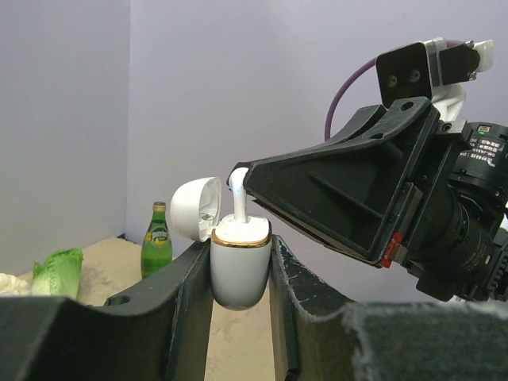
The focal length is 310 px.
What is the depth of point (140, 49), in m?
0.790
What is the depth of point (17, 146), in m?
0.594
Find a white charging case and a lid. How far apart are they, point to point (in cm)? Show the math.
White charging case: pixel (240, 246), depth ≈ 10.7 cm
Lid: pixel (194, 208), depth ≈ 11.2 cm
Offset in the image plane ≈ 2.1 cm
Depth offset = 11.2 - 10.7 = 0.5 cm
Distance = sqrt(offset in the image plane^2 + depth offset^2) = sqrt(2.1^2 + 0.5^2) = 2.2 cm
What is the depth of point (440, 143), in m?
0.180
